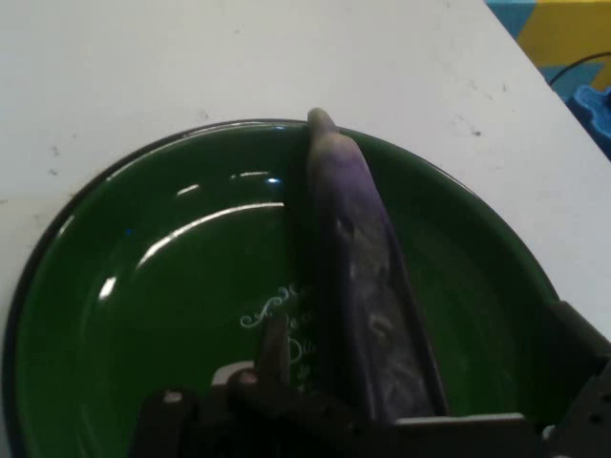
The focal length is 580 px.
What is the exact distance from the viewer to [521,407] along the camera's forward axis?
0.242m

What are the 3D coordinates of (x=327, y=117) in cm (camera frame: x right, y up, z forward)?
(1.1, 5.6, 29.3)

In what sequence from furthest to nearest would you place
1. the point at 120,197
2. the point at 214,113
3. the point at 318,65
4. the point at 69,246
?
the point at 318,65 → the point at 214,113 → the point at 120,197 → the point at 69,246

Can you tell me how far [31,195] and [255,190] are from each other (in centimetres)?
10.2

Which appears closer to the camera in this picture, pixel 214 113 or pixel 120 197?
pixel 120 197

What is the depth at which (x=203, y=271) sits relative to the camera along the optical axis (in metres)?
0.257

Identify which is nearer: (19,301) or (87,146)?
(19,301)

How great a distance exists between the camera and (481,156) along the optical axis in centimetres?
35.6

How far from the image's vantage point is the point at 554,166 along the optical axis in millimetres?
367

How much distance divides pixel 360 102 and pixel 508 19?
2.633 ft

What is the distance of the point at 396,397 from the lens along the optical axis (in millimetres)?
206

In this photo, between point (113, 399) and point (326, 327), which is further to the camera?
point (326, 327)

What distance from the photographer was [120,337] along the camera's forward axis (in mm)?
228

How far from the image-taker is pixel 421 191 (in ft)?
0.953

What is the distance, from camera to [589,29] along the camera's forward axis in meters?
1.149

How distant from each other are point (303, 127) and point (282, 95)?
65 millimetres

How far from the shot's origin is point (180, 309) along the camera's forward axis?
0.244 m

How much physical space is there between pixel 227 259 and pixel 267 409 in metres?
0.152

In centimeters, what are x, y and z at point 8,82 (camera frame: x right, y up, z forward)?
(-15.4, 7.6, 30.2)

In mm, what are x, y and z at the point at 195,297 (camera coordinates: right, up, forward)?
(-48, -30, 250)

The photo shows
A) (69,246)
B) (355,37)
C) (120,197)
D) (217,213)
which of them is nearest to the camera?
(69,246)

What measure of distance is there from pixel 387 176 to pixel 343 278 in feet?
0.263

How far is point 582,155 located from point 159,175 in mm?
276
